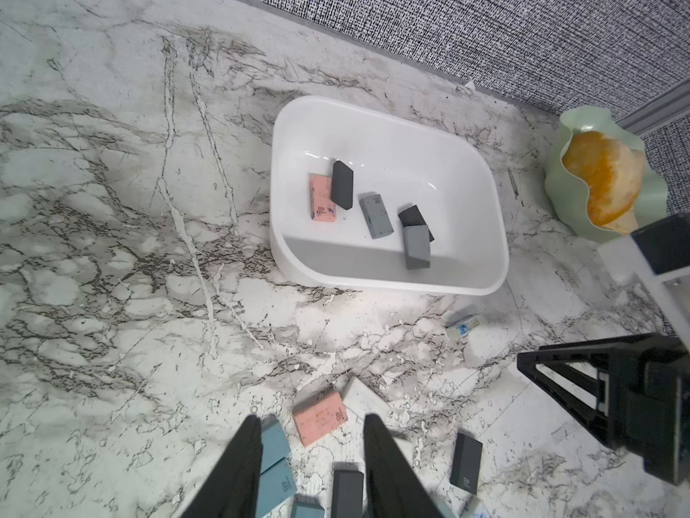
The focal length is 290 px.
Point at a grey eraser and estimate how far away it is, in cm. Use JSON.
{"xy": [380, 227], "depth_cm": 30.7}
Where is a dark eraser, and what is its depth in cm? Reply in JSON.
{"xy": [343, 173], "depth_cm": 30.3}
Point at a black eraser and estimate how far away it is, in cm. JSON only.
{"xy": [412, 218], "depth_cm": 32.4}
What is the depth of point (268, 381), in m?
0.24
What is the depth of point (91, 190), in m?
0.23
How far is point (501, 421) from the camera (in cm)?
30.9
